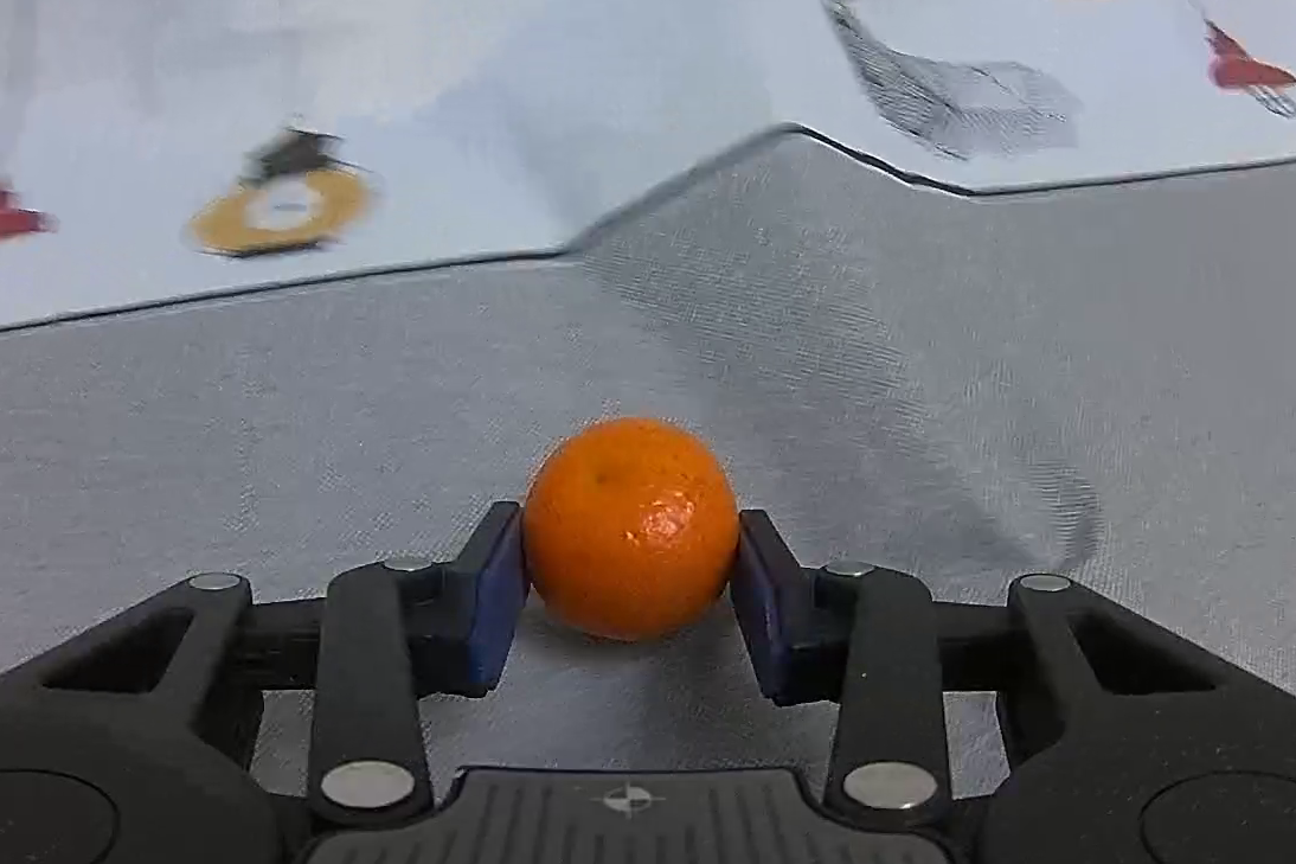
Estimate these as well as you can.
Query: Quick one: is the orange fruit near x=629, y=523 under 3 inches wide? Return a boolean.
Result: True
